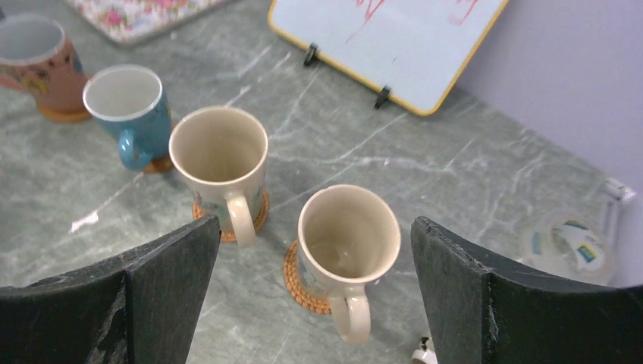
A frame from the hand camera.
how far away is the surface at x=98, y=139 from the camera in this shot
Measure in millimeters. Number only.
458

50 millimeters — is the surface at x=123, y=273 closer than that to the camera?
no

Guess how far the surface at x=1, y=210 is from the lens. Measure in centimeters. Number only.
39.0

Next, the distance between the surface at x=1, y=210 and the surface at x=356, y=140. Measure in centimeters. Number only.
47.1

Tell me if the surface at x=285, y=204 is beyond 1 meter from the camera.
no

